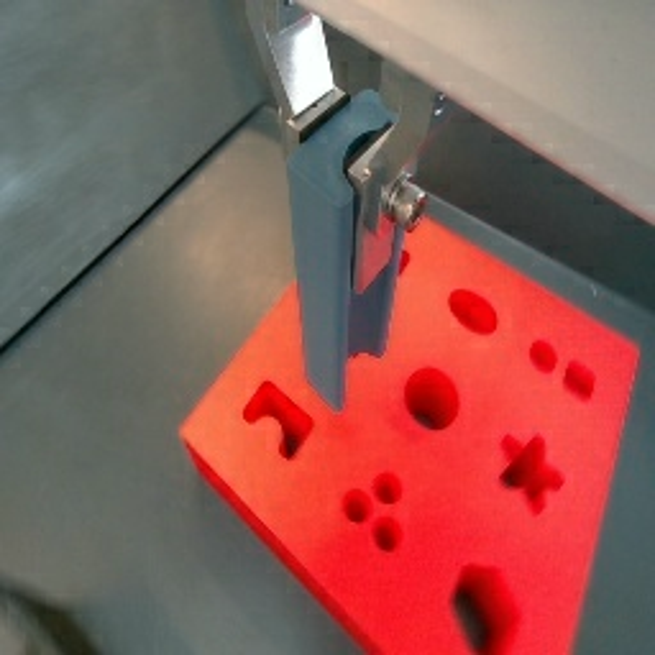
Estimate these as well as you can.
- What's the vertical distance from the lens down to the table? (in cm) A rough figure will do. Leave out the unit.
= 28
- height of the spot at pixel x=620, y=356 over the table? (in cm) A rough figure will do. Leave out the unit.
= 5
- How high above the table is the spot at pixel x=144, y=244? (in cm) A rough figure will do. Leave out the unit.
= 0
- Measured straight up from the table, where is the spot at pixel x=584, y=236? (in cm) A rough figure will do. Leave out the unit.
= 3
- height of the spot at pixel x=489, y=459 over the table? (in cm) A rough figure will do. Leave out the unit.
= 5
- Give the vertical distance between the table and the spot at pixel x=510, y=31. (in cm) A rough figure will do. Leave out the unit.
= 25
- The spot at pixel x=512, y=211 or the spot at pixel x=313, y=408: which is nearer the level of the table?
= spot at pixel x=512, y=211
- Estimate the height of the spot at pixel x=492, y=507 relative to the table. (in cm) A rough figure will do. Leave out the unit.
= 5
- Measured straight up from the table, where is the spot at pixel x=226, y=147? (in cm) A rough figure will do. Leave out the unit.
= 0
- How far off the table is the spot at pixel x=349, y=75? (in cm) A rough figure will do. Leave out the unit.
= 6
